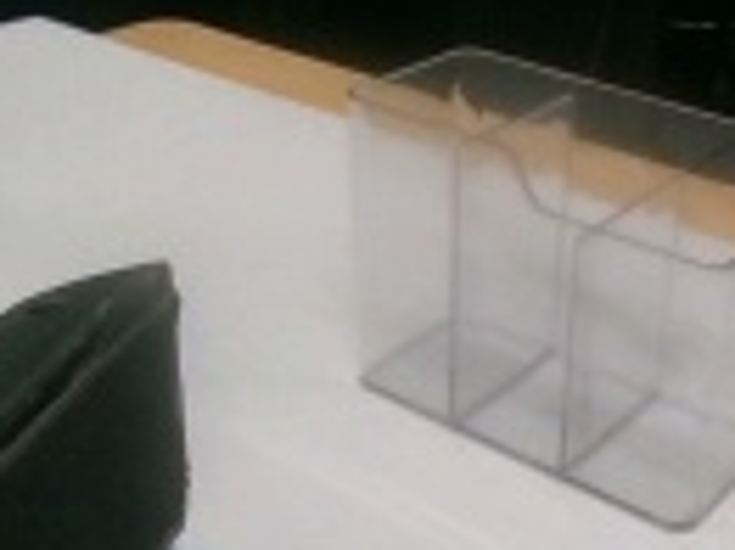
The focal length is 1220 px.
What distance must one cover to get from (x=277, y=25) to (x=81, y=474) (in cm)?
165.1

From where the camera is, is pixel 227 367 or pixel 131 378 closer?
pixel 131 378

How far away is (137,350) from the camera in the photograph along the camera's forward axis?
8.7 centimetres

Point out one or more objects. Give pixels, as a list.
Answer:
- clear plastic compartment box (586,289)

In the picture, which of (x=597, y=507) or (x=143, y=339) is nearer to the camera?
(x=143, y=339)

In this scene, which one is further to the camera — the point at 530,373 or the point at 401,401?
the point at 401,401

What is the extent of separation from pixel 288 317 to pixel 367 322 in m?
0.06

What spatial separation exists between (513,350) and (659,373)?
0.160 feet

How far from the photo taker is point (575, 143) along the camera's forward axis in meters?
0.38

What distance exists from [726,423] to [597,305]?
0.05 metres

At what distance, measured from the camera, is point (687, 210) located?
355mm

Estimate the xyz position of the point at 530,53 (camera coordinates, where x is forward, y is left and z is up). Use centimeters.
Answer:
(169.4, -23.1, 30.9)

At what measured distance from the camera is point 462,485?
1.185ft

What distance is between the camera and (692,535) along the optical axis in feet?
1.10

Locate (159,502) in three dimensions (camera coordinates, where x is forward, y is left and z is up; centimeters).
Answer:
(9.1, 1.5, -1.6)

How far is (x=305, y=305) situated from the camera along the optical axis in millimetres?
457

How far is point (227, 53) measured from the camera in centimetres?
76.2

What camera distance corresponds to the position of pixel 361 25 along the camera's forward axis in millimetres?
1713
